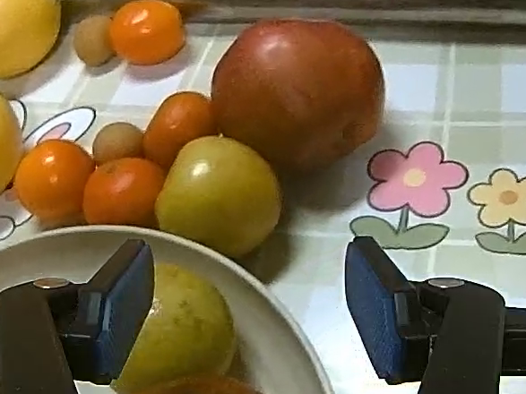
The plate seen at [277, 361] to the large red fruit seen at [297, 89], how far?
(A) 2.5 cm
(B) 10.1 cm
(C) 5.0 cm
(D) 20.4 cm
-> B
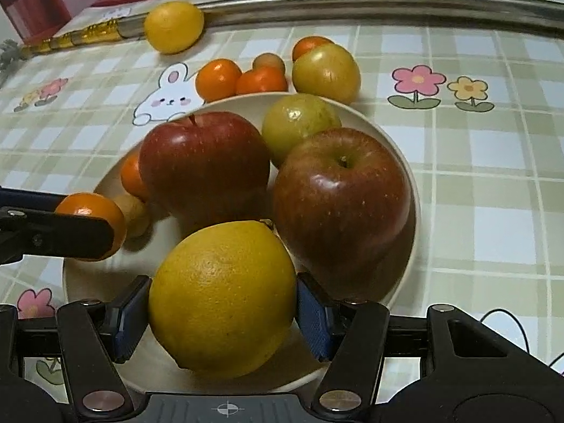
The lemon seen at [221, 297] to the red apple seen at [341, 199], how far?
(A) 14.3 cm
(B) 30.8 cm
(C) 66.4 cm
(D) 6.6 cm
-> D
